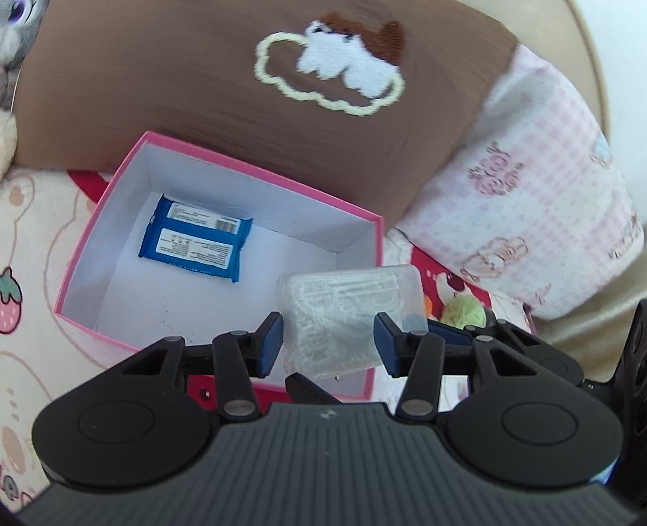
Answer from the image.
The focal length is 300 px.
Compared with the brown cushion @ (182, 81), point (410, 213) is farther from the lens by 20.7cm.
Compared with point (73, 261), the open pink box @ (250, 170) is farther from the lens by 11.5cm.
Compared with point (339, 11), point (351, 170) is farther from the lens by 10.7cm.
Compared with point (430, 359), point (102, 149) is farther from the lens by 19.3cm.
Looking through the camera, point (297, 312) is about 14.8cm away.
